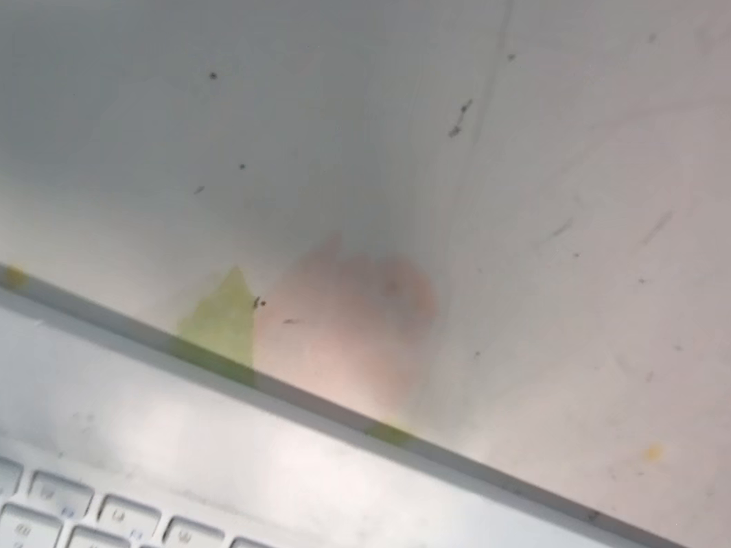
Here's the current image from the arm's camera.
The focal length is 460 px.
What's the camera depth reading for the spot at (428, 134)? 9.0 centimetres
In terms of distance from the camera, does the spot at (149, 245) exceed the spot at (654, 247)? no
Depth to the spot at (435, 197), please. 9.4 centimetres
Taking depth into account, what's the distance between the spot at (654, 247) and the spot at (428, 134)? 5.3 centimetres
